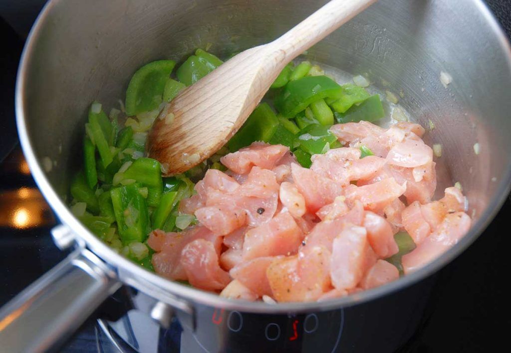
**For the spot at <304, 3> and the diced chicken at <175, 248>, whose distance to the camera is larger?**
the spot at <304, 3>

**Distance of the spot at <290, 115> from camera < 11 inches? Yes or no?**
no

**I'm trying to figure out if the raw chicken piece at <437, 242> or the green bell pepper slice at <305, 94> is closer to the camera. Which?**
the raw chicken piece

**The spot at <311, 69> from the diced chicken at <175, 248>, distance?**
6.6 inches

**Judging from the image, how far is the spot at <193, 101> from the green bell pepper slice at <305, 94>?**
2.9 inches

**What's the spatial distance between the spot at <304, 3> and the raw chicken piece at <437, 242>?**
6.9 inches

